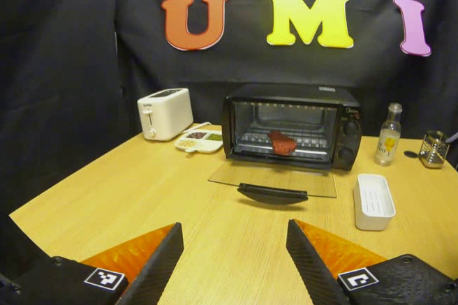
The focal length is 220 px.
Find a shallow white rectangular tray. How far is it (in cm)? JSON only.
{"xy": [375, 202], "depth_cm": 37.6}
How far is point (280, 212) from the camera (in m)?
0.407
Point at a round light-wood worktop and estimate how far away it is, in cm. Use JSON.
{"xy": [185, 204], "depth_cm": 43.6}
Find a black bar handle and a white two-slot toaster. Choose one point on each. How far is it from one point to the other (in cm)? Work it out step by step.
Black bar handle: pixel (274, 194), depth ≈ 41.3 cm
White two-slot toaster: pixel (164, 112), depth ≈ 69.1 cm
Difference across the image ≈ 37.4 cm
Depth difference = 69.1 - 41.3 = 27.8 cm
Distance = √(difference across the image² + depth difference²) = √(37.4² + 27.8²) = 46.6 cm
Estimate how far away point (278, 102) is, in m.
0.499
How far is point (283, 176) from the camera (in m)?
0.523
